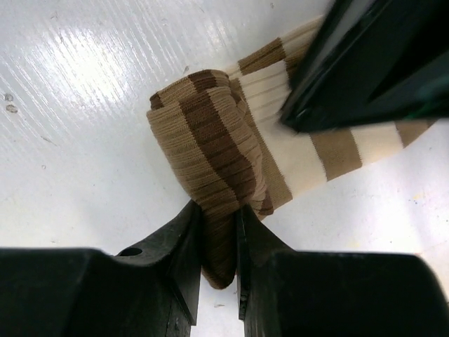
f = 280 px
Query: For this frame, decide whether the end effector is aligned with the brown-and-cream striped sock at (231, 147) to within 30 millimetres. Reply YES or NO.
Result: NO
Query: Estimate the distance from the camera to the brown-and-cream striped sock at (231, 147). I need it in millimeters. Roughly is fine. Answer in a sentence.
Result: The depth is 119 millimetres.
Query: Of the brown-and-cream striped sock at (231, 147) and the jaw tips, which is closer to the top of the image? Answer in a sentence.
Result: The brown-and-cream striped sock at (231, 147) is nearer the top of the image than the jaw tips.
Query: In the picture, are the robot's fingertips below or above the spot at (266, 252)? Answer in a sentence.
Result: In the picture, the robot's fingertips are above the spot at (266, 252).
